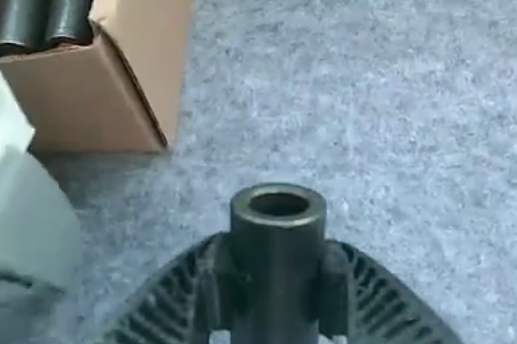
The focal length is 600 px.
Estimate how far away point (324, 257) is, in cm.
12.0
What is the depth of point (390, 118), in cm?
21.2
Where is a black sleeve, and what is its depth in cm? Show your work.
Pixel: (277, 272)
Endpoints: (231, 279), (321, 283)
Apparent size = sqrt((321 - 231)**2 + (283 - 279)**2) = 90 px
Actual size ~ 1.8 cm
Depth = focal length * actual size / apparent size = 600 * 1.8 / 90 = 12.0 cm
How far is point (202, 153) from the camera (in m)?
0.208
